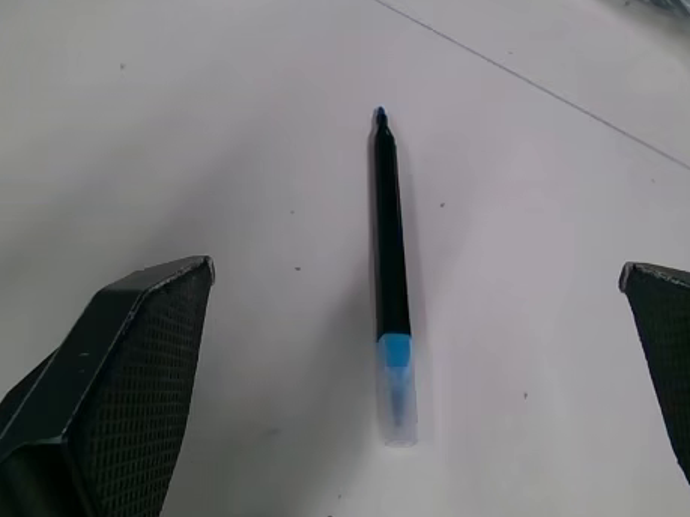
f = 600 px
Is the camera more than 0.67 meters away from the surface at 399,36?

no

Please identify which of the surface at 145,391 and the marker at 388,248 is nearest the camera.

That would be the surface at 145,391.

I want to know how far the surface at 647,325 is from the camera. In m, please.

About 0.098 meters from the camera.

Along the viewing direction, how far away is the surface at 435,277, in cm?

The surface at 435,277 sits about 22.3 centimeters away.

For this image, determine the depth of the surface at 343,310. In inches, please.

Somewhere near 8.0 inches.

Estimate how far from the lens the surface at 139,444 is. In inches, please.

Estimated at 2.8 inches.

